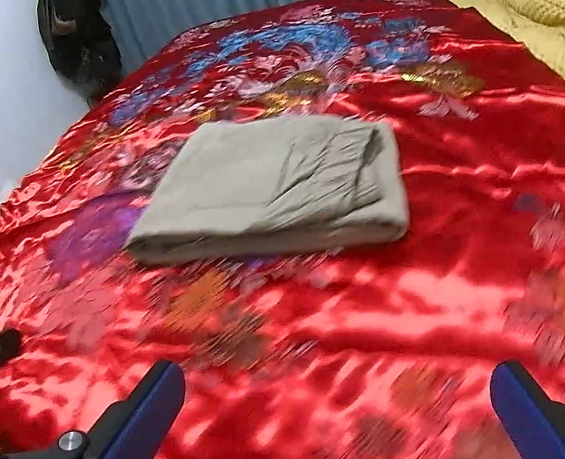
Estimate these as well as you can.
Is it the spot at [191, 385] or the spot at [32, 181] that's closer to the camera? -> The spot at [191, 385] is the nearer one.
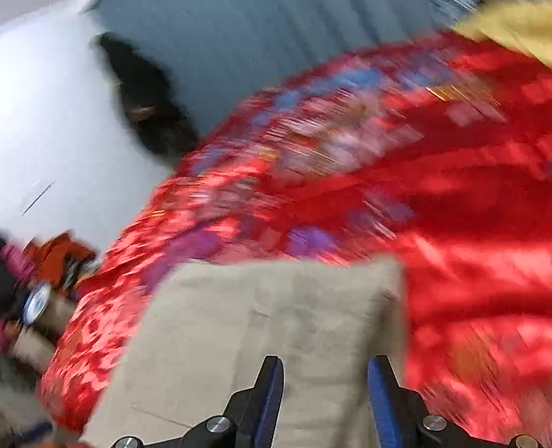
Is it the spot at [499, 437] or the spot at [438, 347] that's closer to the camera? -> The spot at [499, 437] is the nearer one.
